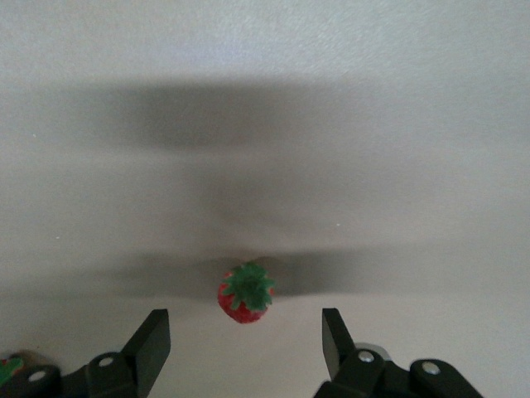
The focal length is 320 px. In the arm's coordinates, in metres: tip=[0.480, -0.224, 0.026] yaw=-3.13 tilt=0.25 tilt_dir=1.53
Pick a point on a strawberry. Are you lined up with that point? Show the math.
Strawberry: at (245, 292)
Going straight down, the gripper lands at: (247, 296)
Error right in the image ≈ -0.001 m
Error up in the image ≈ 0.001 m
Image right, in the arm's axes = (cos(yaw), sin(yaw)) = (cos(-3.13), sin(-3.13)) = (-1.000, -0.012)
Image up, in the arm's axes = (-sin(yaw), cos(yaw)) = (0.012, -1.000)
Move = error right · image right + error up · image up = -0.001 · (-1.000, -0.012) + 0.001 · (0.012, -1.000) = (0.001, -0.001) m
Goal = tip + move = (0.480, -0.224) + (0.001, -0.001) = (0.481, -0.225) m
Distance to move = √(0.001² + (-0.001)²) = 0.001 m
Lined up (within 0.02 m)? 0.001 < 0.02, so yes
